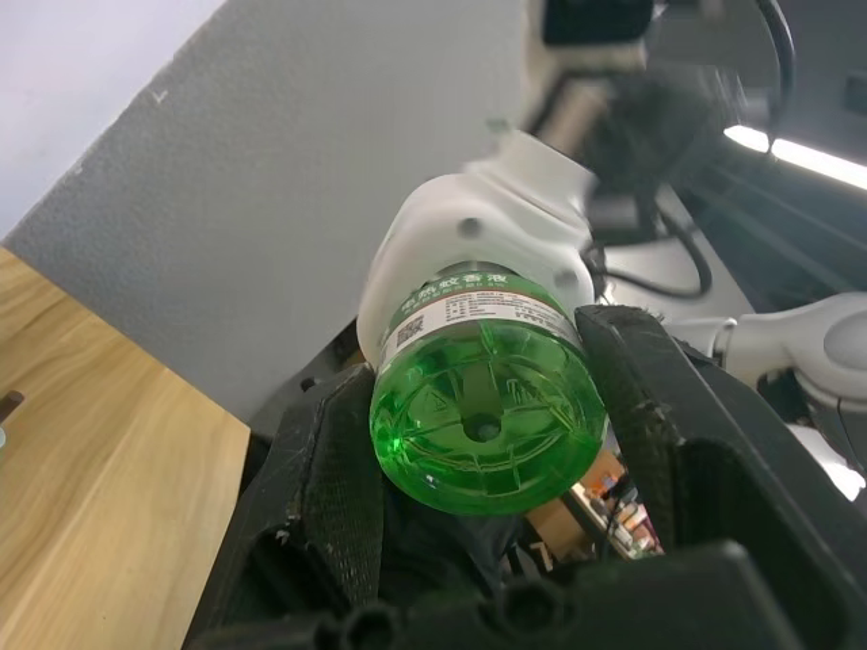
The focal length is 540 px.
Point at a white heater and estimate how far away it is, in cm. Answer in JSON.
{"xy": [488, 243], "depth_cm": 12.4}
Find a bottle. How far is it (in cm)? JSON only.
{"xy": [484, 393], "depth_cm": 9.7}
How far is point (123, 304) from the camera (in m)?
0.70
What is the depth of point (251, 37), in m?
0.61
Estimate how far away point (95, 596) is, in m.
0.28
